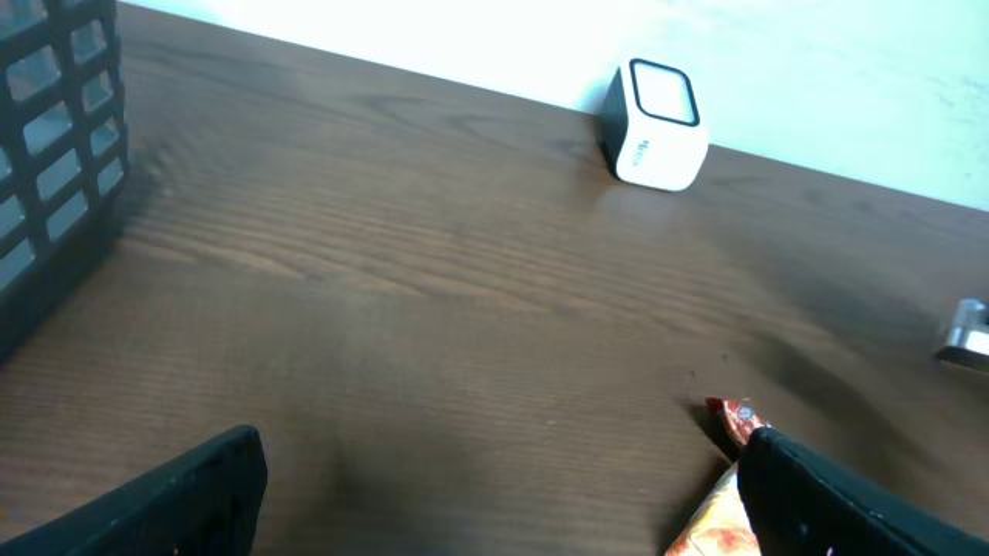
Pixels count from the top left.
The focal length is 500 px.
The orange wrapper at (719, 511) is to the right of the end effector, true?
Yes.

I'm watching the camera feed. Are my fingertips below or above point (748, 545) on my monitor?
Above.

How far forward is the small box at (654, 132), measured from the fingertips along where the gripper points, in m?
0.416 m.

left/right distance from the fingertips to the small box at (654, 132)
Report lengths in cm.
Right by 14.7 cm.

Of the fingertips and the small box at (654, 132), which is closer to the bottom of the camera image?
The fingertips.

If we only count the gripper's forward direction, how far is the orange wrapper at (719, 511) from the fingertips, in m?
0.095 m.

